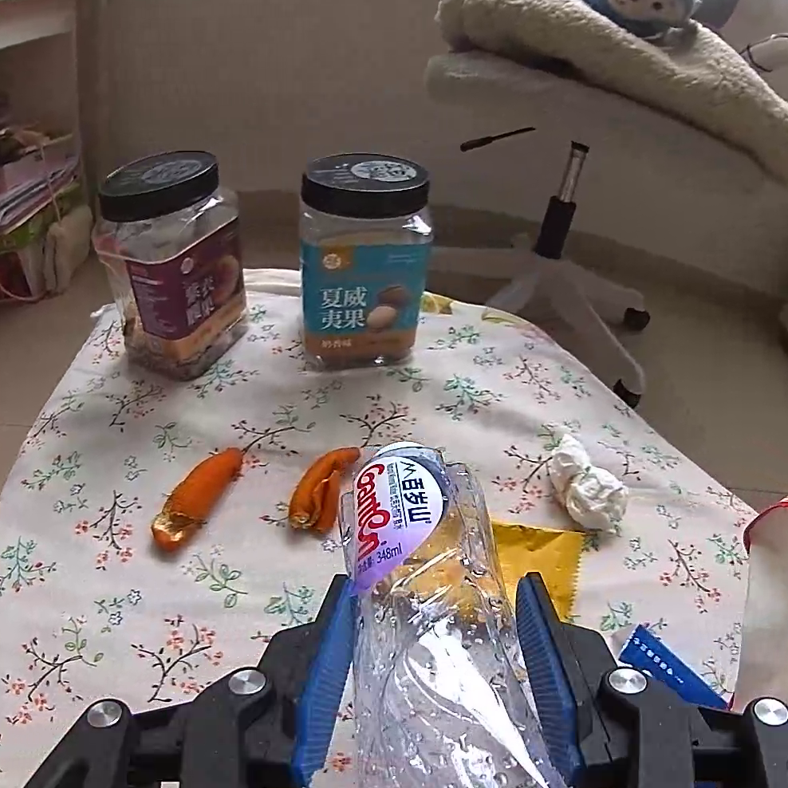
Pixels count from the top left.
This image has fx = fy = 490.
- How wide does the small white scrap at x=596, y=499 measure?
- Roughly 3.7 centimeters.
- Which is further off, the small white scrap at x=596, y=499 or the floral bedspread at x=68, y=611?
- The more distant is the small white scrap.
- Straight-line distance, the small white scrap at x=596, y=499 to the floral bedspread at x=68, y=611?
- Around 34.9 centimeters.
